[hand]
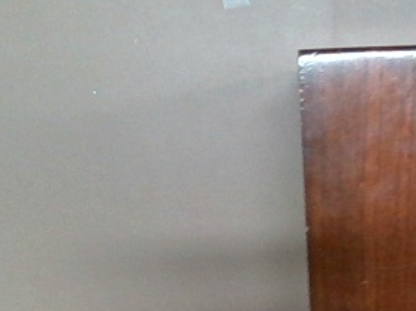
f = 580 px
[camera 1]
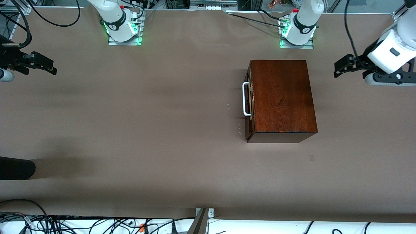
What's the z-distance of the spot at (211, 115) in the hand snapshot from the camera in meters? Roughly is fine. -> 0.59m.
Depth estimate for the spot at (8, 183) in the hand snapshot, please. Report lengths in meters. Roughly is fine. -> 0.63m.
